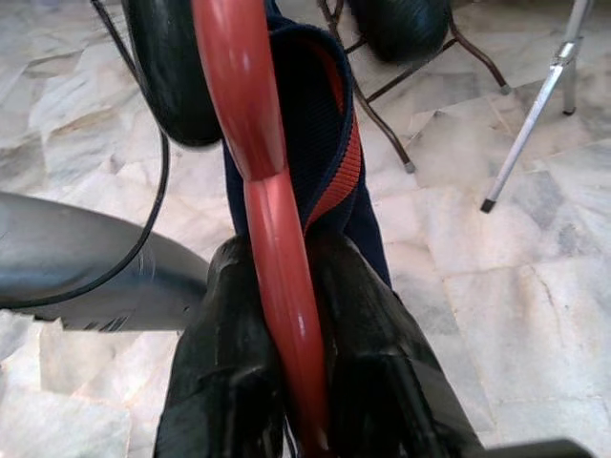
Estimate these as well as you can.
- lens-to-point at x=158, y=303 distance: 31.2 cm
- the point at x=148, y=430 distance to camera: 75.8 cm
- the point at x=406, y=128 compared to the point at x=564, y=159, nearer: the point at x=564, y=159
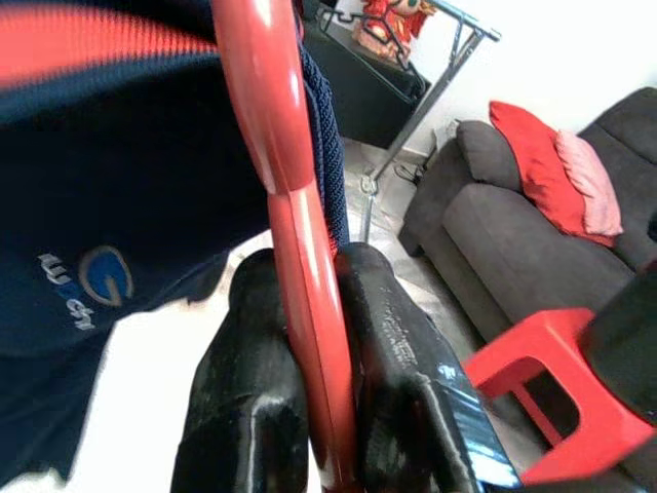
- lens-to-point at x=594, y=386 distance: 77.3 cm
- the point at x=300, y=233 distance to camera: 6.2 cm
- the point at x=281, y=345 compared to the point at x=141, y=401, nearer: the point at x=281, y=345
